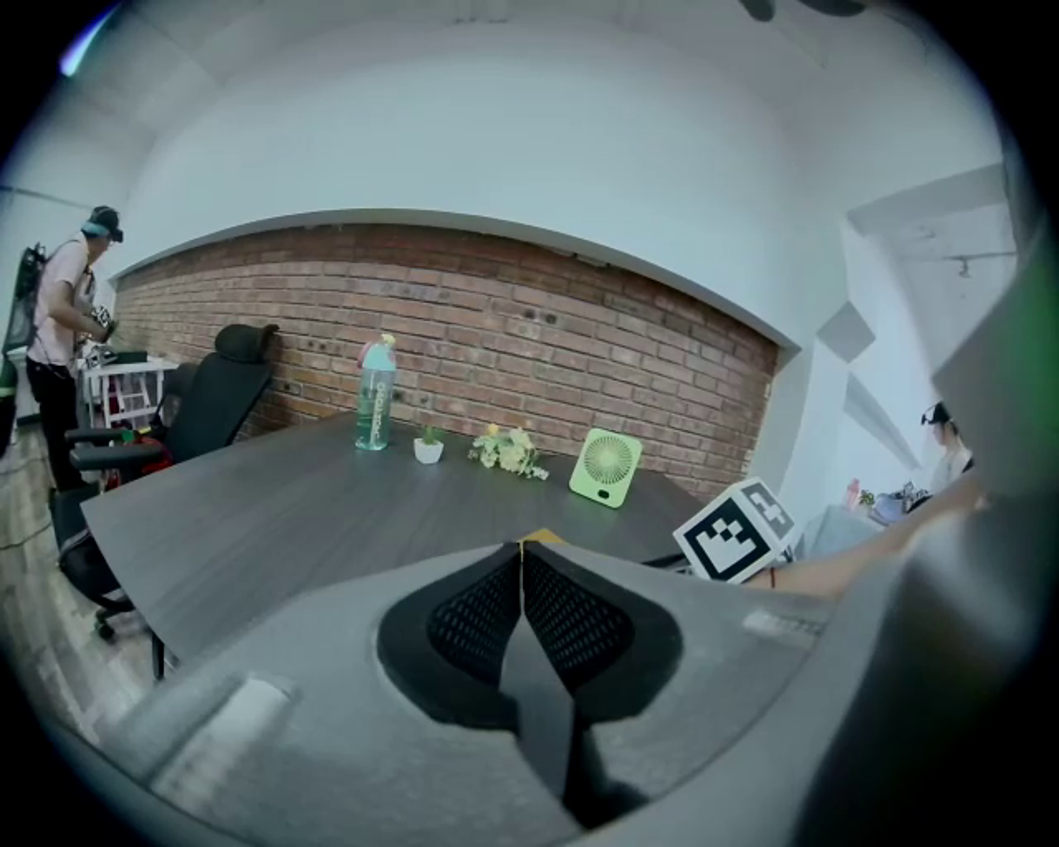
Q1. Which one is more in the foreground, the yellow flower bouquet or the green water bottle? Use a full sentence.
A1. Of the yellow flower bouquet and the green water bottle, the camera is closer to the green water bottle.

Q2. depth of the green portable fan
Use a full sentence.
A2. The green portable fan appears at a camera distance of 57.8 cm.

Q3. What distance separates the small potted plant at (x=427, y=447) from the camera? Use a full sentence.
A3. The estimated depth of the small potted plant at (x=427, y=447) from the camera is 55.8 cm.

